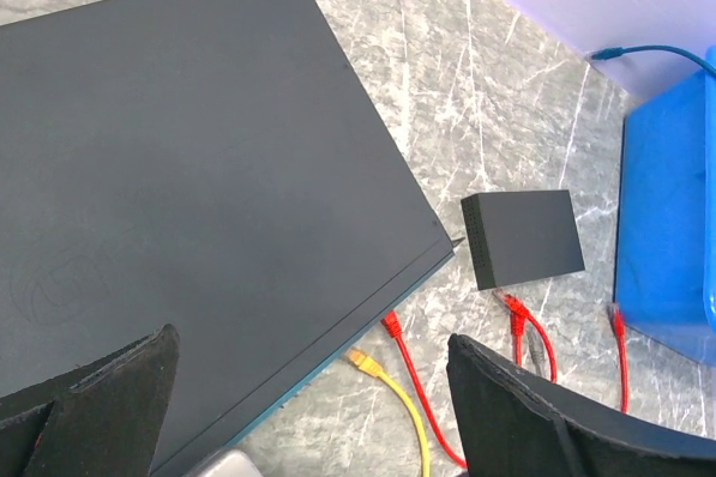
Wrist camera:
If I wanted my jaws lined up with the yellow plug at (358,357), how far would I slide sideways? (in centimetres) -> 2.8 cm to the right
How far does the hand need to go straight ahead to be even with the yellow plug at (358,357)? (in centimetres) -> about 13.0 cm
